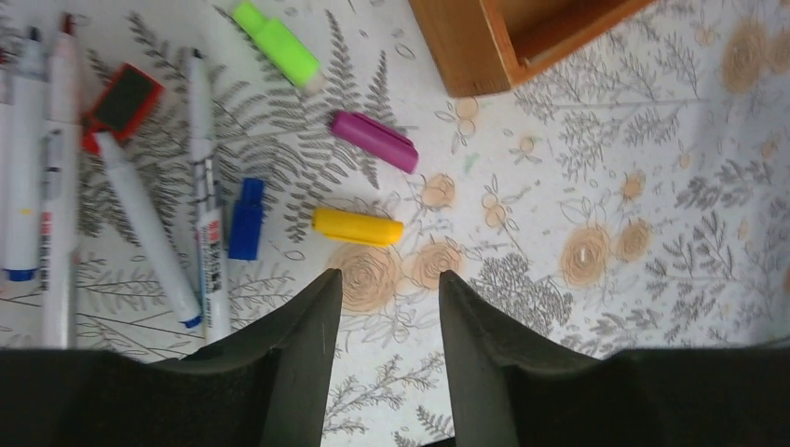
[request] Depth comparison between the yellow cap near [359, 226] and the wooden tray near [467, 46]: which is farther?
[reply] That's the yellow cap.
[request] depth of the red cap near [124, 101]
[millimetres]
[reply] 137 mm.
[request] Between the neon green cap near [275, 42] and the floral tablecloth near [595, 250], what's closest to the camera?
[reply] It's the neon green cap.
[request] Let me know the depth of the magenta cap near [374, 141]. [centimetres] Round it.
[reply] It's about 18 cm away.
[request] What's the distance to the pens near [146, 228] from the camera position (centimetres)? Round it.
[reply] Close to 16 cm.
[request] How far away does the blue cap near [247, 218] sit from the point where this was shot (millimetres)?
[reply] I'd say 162 mm.
